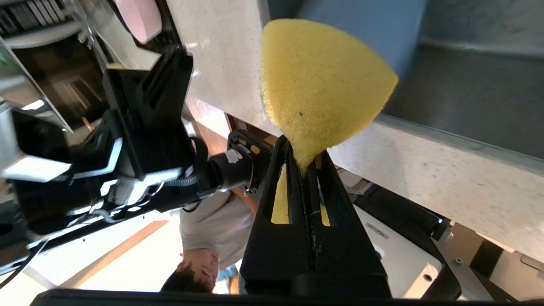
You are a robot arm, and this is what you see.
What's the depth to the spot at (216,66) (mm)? About 566 mm.
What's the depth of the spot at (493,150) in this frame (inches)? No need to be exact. About 10 in.
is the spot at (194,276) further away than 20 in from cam Yes.
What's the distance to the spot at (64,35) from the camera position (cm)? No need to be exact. About 104 cm.
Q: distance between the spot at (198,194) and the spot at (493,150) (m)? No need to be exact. About 0.46 m.
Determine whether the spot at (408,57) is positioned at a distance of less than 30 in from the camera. Yes.
